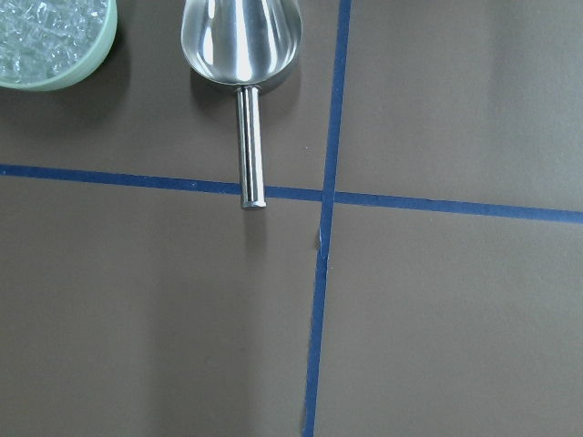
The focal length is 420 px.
Pixel column 131, row 273 appears at a camera distance of 36.8 cm.
Along the camera's viewing axis, pixel column 360, row 374 is 36.2 cm out.
The 3D distance between pixel column 232, row 261 and pixel column 97, row 87 comes to 19.6 cm.
From the viewpoint of this photo, pixel column 305, row 412 is 36.1 cm away.
Pixel column 448, row 106 lies at roughly 36.9 cm from the camera.
